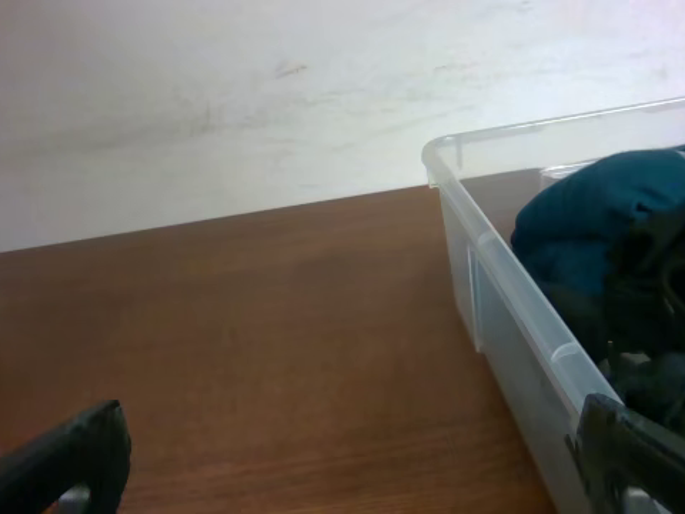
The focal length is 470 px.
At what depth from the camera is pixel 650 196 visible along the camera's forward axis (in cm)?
24.0

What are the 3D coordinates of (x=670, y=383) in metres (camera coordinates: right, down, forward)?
(0.099, 0.038, 0.136)

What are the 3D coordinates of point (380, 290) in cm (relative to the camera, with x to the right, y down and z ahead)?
(3.5, 3.1, 43.1)

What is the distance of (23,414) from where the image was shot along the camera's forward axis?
0.368m

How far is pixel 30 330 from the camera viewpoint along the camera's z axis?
474 mm

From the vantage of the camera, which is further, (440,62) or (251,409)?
(440,62)

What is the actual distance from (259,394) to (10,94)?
1.618ft

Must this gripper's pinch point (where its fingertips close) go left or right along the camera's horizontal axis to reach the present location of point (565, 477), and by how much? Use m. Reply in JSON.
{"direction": "right", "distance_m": 0.107}

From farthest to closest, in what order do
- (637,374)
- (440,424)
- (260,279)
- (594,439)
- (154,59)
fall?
(154,59) > (260,279) > (440,424) > (637,374) > (594,439)

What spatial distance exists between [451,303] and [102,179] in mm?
483

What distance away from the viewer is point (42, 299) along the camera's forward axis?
1.726ft

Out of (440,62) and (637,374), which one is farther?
(440,62)

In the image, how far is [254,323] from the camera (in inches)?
16.51

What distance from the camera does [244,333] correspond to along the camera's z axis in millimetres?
409

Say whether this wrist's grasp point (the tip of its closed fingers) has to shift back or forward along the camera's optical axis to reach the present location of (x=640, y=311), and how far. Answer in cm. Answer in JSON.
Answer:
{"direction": "forward", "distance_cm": 11.8}

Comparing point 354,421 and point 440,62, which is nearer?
point 354,421

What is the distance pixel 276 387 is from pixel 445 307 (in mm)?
155

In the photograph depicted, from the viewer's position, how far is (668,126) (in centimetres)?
35.0

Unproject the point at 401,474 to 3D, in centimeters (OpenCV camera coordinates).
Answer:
(3.5, 12.8, 26.9)

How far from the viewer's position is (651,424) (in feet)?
0.248

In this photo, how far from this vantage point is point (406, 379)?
33.3 centimetres

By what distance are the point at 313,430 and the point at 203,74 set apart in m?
0.438

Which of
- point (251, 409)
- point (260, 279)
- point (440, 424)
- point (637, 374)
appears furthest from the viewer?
point (260, 279)

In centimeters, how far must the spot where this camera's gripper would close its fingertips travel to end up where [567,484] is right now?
18.0

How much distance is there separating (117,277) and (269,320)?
229 mm

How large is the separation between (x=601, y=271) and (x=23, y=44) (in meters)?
0.630

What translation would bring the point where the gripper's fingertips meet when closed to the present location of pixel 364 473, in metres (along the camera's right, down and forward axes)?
(0.011, 0.095, 0.179)
